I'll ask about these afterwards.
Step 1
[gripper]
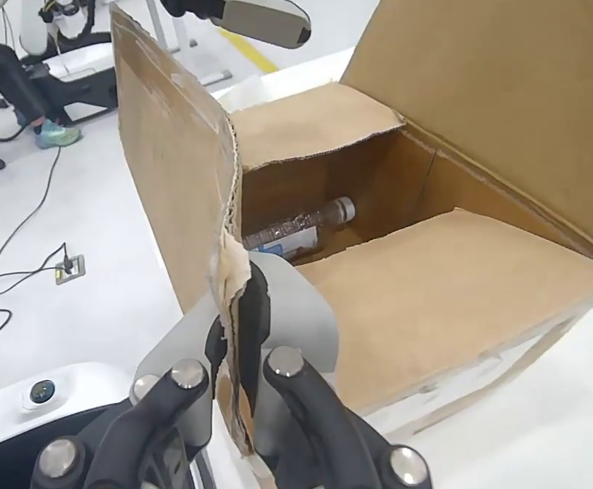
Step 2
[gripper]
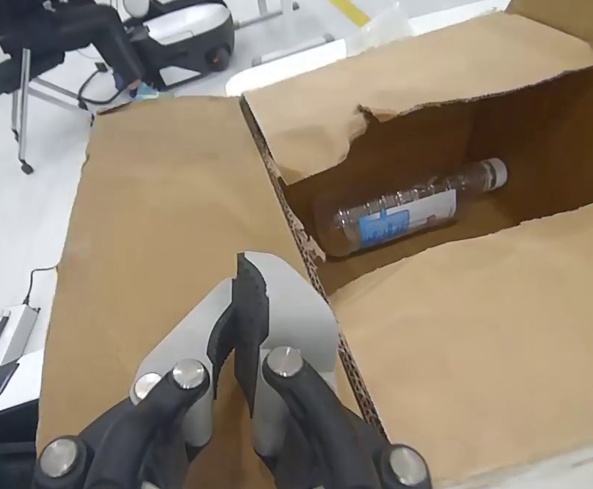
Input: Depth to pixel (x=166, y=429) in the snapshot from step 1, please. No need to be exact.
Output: 66 millimeters
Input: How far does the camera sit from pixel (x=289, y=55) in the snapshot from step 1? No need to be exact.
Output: 2337 millimeters
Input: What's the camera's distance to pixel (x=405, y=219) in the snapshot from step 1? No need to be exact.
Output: 356 millimeters
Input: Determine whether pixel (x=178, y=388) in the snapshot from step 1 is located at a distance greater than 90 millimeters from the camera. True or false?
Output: false
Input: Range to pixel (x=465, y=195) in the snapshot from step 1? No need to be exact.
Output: 284 millimeters
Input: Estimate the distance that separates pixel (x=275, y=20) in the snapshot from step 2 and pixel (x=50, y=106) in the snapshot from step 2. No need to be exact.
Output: 1664 millimeters
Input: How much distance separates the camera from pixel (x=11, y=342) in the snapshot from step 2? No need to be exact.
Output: 991 millimeters
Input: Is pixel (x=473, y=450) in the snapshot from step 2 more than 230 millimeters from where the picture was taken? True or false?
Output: false
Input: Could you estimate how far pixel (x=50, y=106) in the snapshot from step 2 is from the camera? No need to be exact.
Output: 2267 millimeters
